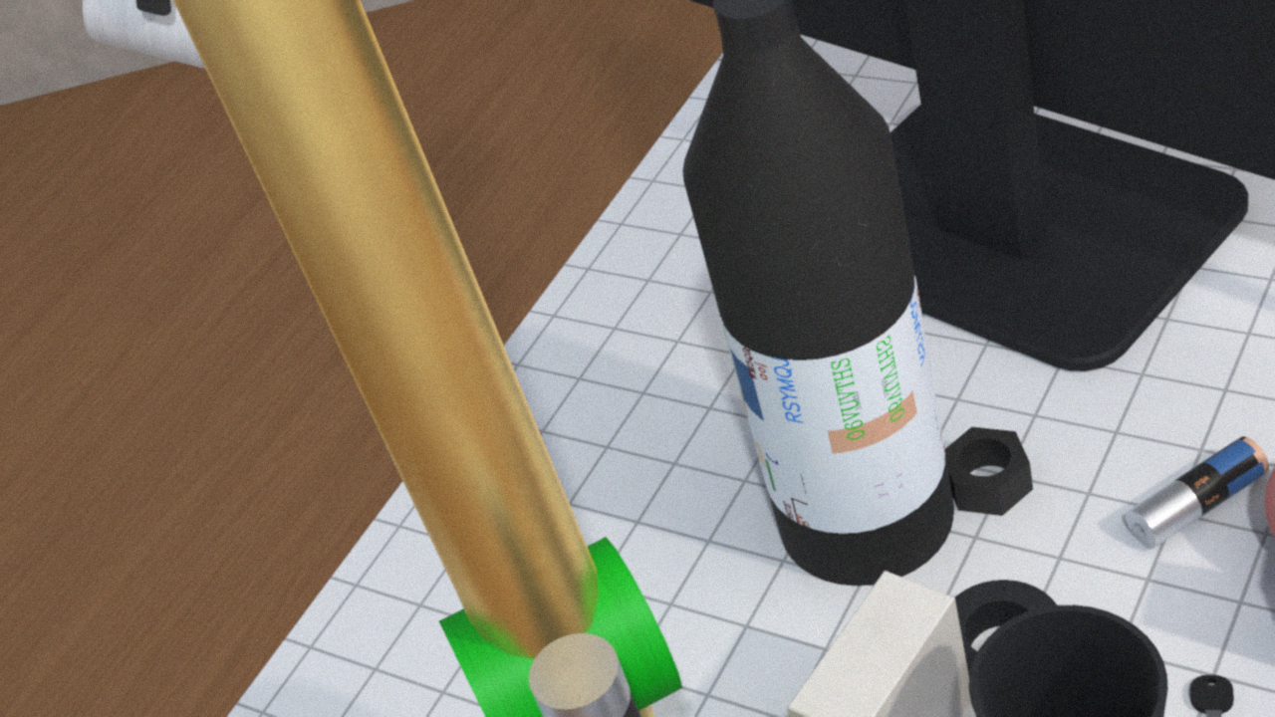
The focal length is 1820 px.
camera to the nut at pixel (991,487) distance pls
Reply in plain English.
In this image, the depth of the nut at pixel (991,487) is roughly 88.2 centimetres.
camera to the battery at pixel (1197,492) distance pls
Reply in plain English.
In this image, the depth of the battery at pixel (1197,492) is roughly 85.2 centimetres.
camera to the point at (818,428) distance pls
Reply in plain English.
In this image, the depth of the point at (818,428) is roughly 80.8 centimetres.
